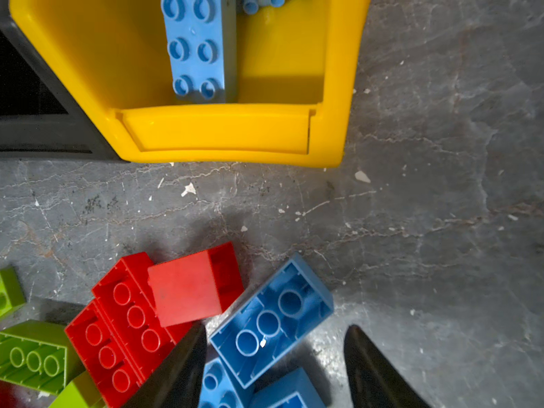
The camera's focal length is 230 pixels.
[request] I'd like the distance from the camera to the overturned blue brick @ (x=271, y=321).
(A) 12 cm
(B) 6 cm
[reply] A
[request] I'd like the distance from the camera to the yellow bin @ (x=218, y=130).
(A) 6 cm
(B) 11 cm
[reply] B
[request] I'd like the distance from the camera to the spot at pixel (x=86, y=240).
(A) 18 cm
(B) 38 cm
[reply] A
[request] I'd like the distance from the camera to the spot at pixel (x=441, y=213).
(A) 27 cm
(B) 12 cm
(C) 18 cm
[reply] B
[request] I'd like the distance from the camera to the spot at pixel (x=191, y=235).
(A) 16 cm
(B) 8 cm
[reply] A
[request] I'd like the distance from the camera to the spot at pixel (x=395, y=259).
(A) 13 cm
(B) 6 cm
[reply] A
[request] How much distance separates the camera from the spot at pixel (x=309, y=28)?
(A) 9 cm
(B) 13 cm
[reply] B
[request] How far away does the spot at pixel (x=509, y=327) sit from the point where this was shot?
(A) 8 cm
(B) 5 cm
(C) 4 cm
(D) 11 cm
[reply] D
